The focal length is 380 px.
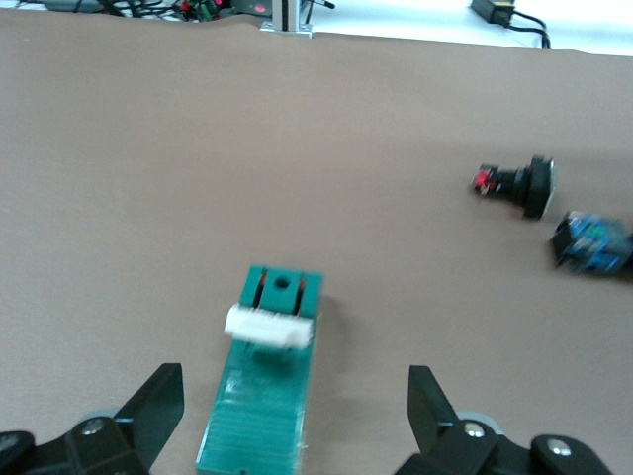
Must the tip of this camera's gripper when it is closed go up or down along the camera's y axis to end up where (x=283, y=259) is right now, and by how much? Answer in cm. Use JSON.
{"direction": "up", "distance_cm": 4.9}

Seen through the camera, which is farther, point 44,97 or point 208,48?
point 208,48

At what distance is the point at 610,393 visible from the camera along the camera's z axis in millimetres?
228

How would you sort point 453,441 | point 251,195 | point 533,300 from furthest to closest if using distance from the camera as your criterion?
point 251,195
point 533,300
point 453,441

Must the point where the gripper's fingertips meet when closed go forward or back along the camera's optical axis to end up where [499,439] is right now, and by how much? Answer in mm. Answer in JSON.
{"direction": "back", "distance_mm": 62}

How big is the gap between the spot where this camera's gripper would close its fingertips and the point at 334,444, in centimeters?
6.0

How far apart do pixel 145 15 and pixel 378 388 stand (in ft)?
2.372

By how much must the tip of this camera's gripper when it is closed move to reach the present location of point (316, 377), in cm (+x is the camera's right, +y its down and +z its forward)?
(0.8, 1.8, 6.1)

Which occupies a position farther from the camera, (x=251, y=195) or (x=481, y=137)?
(x=481, y=137)

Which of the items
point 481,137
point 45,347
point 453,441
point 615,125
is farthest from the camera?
point 615,125

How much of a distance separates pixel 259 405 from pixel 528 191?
0.886ft

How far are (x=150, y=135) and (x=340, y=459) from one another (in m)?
0.350

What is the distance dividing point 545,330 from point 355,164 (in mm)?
214

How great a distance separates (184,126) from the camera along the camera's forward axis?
407 mm

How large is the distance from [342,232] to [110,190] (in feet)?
0.671

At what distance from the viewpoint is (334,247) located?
298 mm

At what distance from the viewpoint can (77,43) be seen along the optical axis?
0.545 meters

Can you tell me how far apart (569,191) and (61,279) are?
436 millimetres

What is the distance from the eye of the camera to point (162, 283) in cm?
26.7

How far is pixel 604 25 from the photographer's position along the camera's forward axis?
745mm

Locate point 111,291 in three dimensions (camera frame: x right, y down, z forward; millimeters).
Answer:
(-142, 34, 260)

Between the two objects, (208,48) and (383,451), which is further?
(208,48)

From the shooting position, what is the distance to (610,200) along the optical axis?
0.357 meters

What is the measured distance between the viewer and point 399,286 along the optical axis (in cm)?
27.5

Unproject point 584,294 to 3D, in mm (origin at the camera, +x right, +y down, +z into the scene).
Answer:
(194, 39, 278)

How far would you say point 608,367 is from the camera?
0.784ft

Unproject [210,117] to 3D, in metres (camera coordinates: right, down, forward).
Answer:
(-0.121, -0.138, 0.422)
